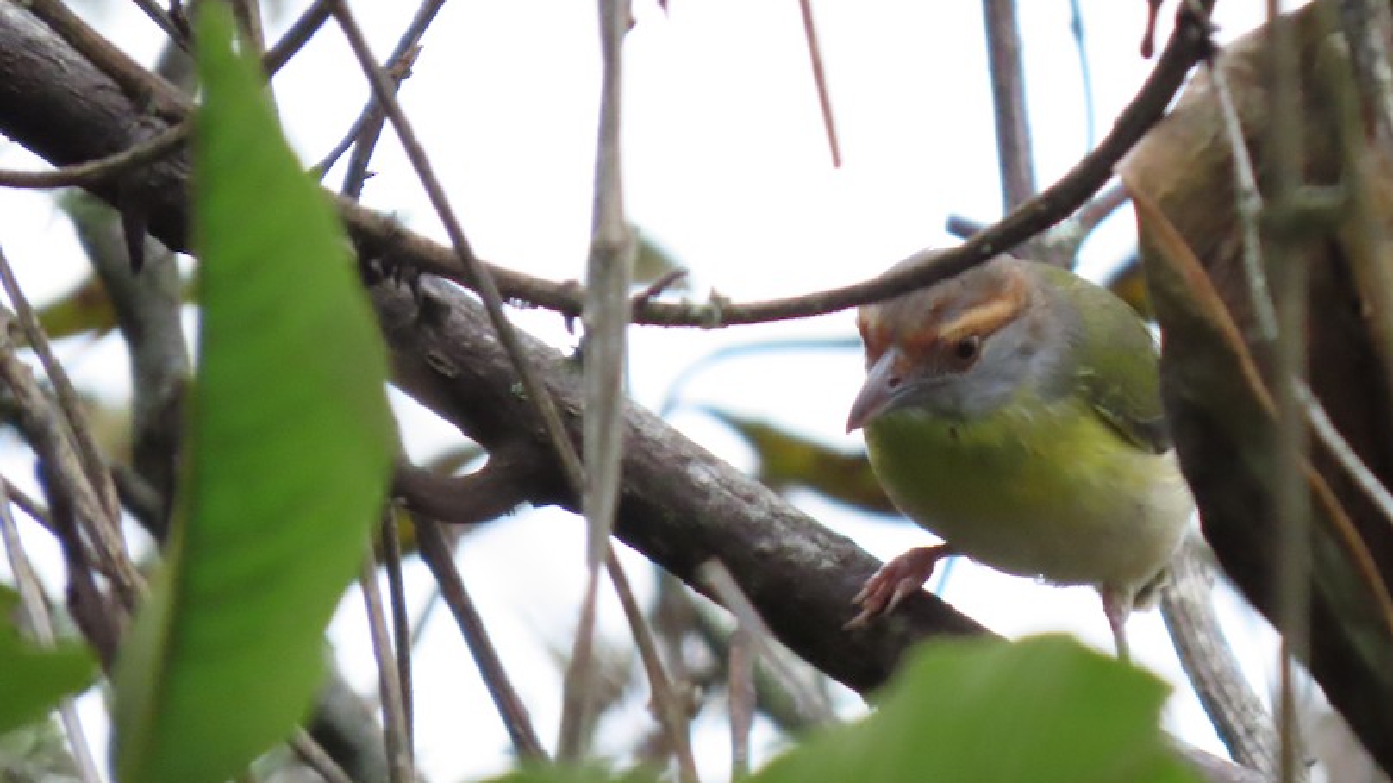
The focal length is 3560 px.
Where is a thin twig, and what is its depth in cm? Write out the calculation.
Pixel: (892, 280)
Opposite edges: (371, 249), (1202, 57)
Span in pixels = √((1202 − 371)² + (249 − 57)²) = 853 px
Real span ≈ 13.8 cm
Depth = focal length × real span ÷ span in pixels = 3560 × 13.8 ÷ 853 = 57.6 cm
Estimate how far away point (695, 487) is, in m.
0.675
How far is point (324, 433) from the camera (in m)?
0.447
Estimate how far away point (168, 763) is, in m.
0.449
